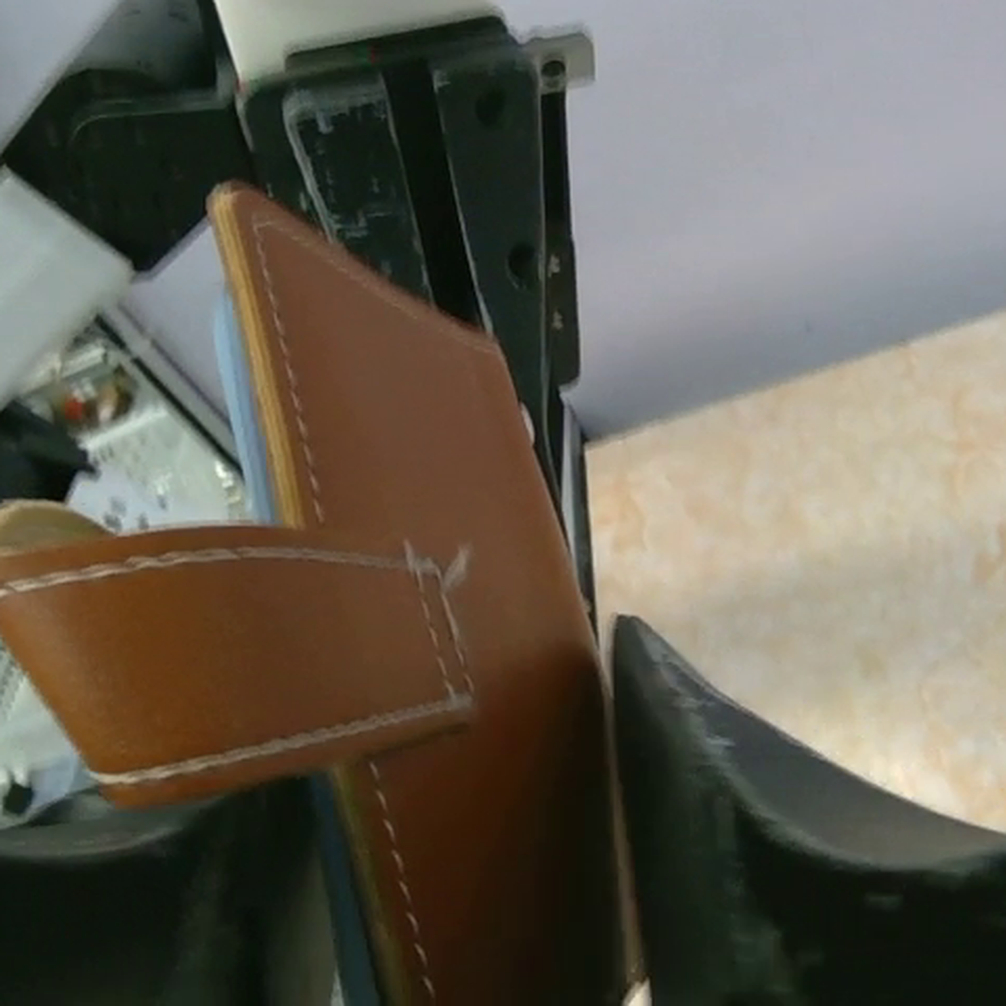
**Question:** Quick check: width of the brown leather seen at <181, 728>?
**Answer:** approximately 2.1 centimetres

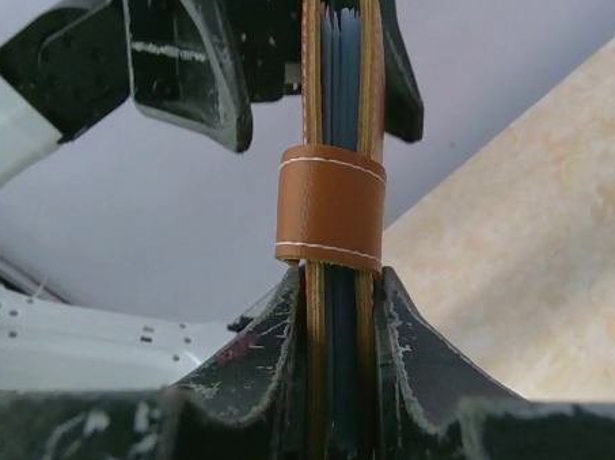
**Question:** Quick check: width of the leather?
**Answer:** approximately 2.1 centimetres

